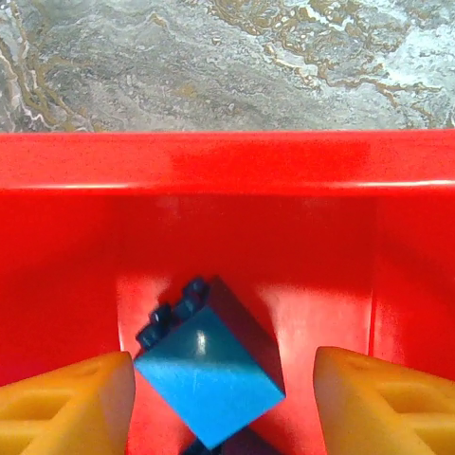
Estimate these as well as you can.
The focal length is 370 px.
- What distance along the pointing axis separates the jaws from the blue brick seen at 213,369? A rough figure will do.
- ~2 centimeters
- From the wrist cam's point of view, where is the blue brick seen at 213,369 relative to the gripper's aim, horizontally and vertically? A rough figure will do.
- 0 centimeters to the left, then 2 centimeters down
